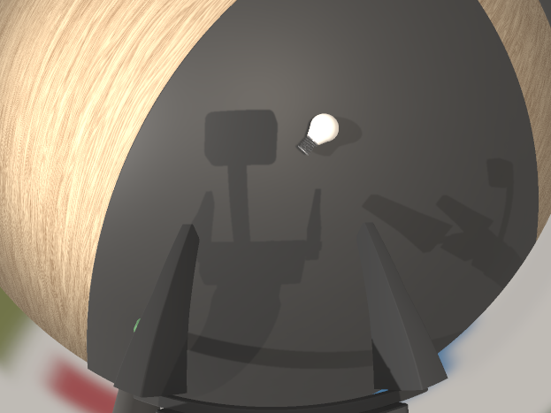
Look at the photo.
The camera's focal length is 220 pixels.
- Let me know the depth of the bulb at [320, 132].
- The bulb at [320, 132] has a depth from the camera of 7.1 inches.
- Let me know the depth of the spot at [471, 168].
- The spot at [471, 168] has a depth from the camera of 9.1 inches.
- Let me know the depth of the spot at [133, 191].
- The spot at [133, 191] has a depth from the camera of 8.3 inches.
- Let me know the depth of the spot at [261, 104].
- The spot at [261, 104] has a depth from the camera of 7.5 inches.
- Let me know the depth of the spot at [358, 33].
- The spot at [358, 33] has a depth from the camera of 6.4 inches.
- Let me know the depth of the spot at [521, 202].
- The spot at [521, 202] has a depth from the camera of 10.9 inches.
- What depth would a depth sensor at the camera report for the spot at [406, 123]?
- The camera is separated from the spot at [406, 123] by 8.0 inches.
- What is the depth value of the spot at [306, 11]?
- Relative to the camera, the spot at [306, 11] sits at a depth of 6.0 inches.
